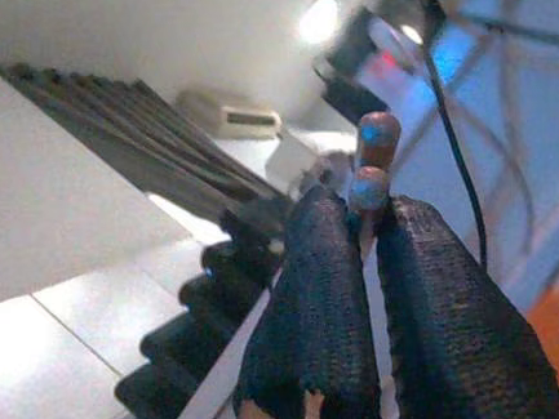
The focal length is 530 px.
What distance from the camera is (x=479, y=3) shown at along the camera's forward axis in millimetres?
480

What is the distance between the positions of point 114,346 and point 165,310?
0.154m

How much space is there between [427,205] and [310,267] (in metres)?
0.030

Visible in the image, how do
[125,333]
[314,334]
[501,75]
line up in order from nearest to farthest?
[314,334], [501,75], [125,333]

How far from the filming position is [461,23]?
488 mm

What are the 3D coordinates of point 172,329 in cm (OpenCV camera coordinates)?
(-15.9, 17.9, 80.1)

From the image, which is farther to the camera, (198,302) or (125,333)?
(125,333)

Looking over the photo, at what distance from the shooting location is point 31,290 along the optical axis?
976mm

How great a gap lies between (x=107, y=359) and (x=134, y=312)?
13.1 cm

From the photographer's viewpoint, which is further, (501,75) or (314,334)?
(501,75)

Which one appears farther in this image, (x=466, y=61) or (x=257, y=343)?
(x=466, y=61)

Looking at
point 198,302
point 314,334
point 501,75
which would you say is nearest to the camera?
point 314,334

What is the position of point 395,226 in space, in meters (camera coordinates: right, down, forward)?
(0.019, 0.003, 0.086)

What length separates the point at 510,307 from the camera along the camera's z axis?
66 millimetres

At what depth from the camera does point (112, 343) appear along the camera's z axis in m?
0.965

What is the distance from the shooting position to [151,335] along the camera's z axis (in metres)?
0.782

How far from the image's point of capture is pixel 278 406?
60 millimetres

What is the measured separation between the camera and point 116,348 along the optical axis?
3.156ft

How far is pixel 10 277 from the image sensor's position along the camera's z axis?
38.47 inches

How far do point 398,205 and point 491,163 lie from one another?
0.458m

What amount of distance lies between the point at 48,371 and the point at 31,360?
0.109 ft

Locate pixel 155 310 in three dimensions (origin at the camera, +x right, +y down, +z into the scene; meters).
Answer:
(-0.250, 0.204, 1.086)

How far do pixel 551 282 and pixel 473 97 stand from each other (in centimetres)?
19.3
